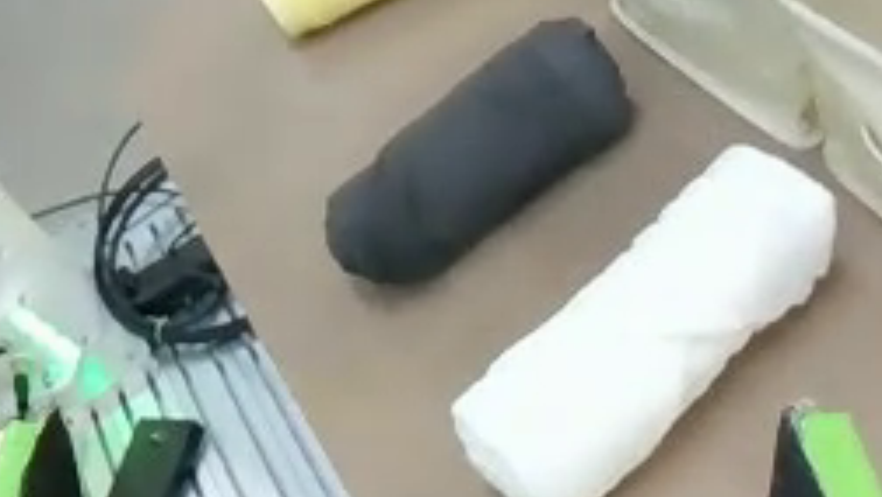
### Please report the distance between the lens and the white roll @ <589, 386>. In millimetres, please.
The depth is 597 mm.

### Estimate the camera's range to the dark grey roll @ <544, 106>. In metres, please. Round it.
The depth is 0.76 m.

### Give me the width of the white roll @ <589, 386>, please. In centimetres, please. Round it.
About 8 cm.

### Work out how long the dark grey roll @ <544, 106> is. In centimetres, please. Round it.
Around 21 cm long.

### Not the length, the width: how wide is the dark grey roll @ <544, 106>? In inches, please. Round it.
Looks like 3 in.

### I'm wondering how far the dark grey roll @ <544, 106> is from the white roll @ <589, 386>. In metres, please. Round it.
Looks like 0.21 m.

